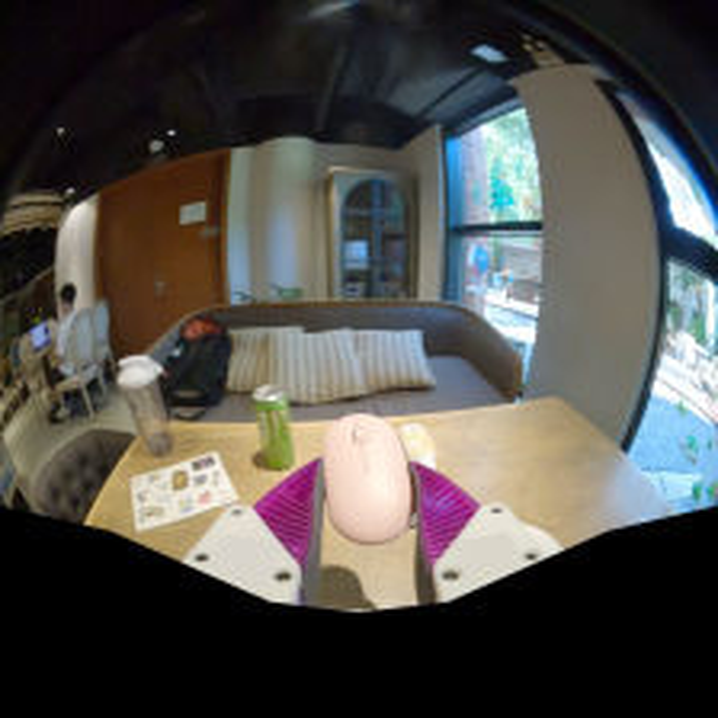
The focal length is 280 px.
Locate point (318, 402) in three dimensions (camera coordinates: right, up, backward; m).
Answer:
(-0.168, -0.183, -1.149)

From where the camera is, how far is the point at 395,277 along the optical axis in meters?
2.63

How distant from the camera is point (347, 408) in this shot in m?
1.11

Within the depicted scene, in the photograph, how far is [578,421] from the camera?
0.57m

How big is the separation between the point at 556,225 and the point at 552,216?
5.5 cm

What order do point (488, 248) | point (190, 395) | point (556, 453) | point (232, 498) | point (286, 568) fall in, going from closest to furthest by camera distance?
point (286, 568) < point (232, 498) < point (556, 453) < point (190, 395) < point (488, 248)

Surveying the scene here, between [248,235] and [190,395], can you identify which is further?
[248,235]

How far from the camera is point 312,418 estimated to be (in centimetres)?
104.5

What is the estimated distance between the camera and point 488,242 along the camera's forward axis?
176.1 cm

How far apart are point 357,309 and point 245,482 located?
1167 mm

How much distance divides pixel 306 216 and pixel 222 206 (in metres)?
0.90

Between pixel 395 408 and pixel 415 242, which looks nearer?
pixel 395 408

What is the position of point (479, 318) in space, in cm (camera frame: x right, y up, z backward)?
(63.1, 20.8, -137.9)

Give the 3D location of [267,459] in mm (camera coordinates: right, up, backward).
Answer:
(-168, -186, -471)

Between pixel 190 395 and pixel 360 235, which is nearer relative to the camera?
pixel 190 395

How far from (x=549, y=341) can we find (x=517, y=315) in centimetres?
54.7

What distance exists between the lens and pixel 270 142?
213.8 centimetres

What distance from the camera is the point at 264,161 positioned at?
2.22 meters

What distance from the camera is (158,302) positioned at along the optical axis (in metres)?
2.42

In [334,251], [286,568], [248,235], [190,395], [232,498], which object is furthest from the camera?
[248,235]

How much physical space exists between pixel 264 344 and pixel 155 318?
2.14m

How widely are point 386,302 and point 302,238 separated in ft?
5.15

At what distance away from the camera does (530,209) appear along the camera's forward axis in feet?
4.24
